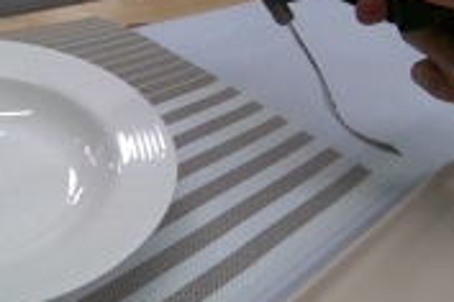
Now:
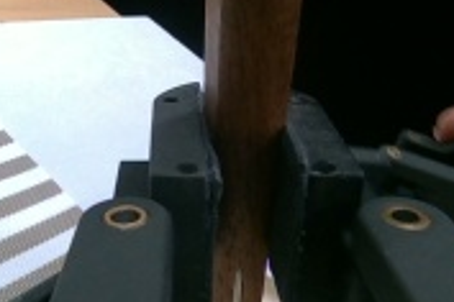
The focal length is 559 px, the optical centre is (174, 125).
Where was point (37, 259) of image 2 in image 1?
[287, 167]
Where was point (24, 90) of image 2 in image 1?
[235, 58]
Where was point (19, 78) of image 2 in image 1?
[228, 50]
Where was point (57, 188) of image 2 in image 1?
[285, 120]
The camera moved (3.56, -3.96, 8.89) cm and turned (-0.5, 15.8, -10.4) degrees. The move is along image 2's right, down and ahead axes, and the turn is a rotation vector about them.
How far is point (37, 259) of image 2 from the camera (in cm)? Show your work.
Same point in image 1: (287, 167)
Lens distortion: small
Without the rotation = (287, 167) rotated by (0.5, -15.8, 10.4) degrees = (123, 167)
Shift in y = 167 - 259 = -92 px
Pixels from centre = 167 - 125 = 42 px
Depth = (focal length * move down - pixels from centre * move ahead) / shift = (559 * (-3.96) - 42 * 8.89) / (-92) = (-2213.64 - 373.38) / (-92) = -2587.02 / (-92) = 28.1 cm
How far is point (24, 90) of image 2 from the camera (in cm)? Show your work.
Same point in image 1: (235, 58)
Lens distortion: small
Without the rotation = (235, 58) rotated by (0.5, -15.8, 10.4) degrees = (92, 51)
Shift in x = 92 - 24 = 68 px
Pixels from centre = 92 - 174 = -82 px
Depth = (focal length * move right - pixels from centre * move ahead) / shift = (559 * 3.56 - (-82) * 8.89) / 68 = (1990.04 - (-728.98)) / 68 = 2719.02 / 68 = 40.0 cm
